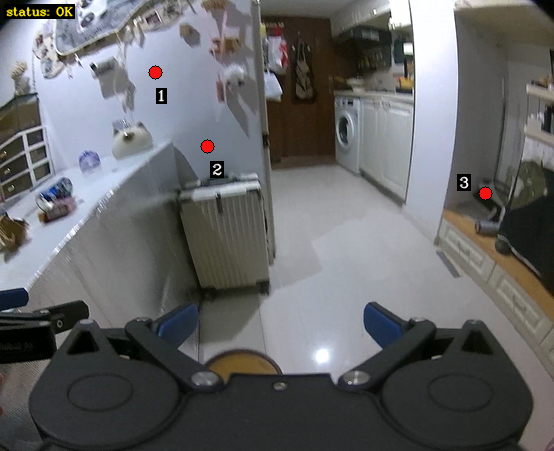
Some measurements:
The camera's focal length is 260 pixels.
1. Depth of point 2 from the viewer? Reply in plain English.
About 42.1 inches from the camera.
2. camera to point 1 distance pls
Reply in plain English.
33.2 inches or so.
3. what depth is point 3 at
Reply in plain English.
About 48.8 inches.
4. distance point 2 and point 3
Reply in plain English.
Best guess: 64.1 inches.
